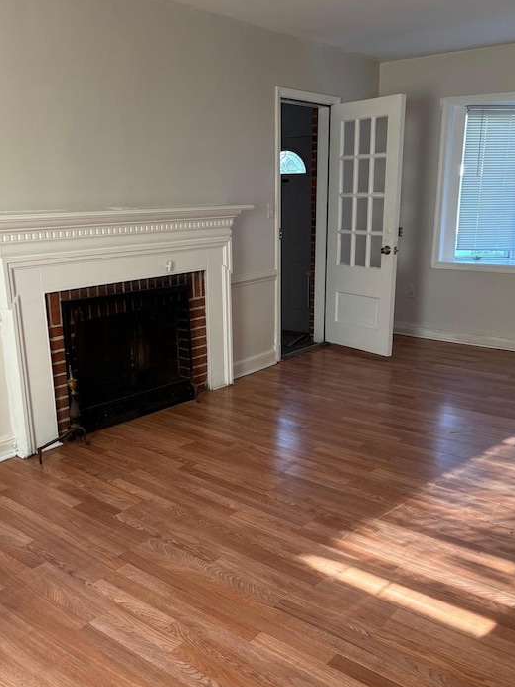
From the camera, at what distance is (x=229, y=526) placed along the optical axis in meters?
2.75

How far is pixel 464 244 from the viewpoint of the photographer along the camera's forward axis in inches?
245

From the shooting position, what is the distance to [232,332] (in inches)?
186

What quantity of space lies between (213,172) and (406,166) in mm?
2543

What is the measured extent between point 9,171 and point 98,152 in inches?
23.7

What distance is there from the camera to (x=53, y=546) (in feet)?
8.54

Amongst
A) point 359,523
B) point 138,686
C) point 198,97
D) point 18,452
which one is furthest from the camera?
point 198,97

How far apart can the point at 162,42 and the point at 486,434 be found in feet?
10.1

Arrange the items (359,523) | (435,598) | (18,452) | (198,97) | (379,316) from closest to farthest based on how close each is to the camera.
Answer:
(435,598) → (359,523) → (18,452) → (198,97) → (379,316)

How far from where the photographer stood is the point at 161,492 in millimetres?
3073

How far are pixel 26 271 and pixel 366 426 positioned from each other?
84.9 inches

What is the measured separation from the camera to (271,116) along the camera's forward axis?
16.1ft

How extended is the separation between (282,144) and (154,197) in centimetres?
275

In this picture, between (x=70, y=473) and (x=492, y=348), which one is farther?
(x=492, y=348)

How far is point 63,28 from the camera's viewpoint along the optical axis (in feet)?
11.3

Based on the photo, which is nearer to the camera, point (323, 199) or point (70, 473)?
point (70, 473)

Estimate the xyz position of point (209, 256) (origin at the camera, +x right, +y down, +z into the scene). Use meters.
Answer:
(-0.33, -0.60, 4.40)

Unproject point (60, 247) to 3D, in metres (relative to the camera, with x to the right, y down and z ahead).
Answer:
(-1.06, -0.51, 3.41)

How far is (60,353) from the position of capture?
3.57m

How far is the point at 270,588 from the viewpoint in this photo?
7.64ft

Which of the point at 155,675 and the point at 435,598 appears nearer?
the point at 155,675

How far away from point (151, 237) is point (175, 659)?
2.58m

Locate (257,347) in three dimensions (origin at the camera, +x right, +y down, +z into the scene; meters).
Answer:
(0.00, 0.03, 5.15)
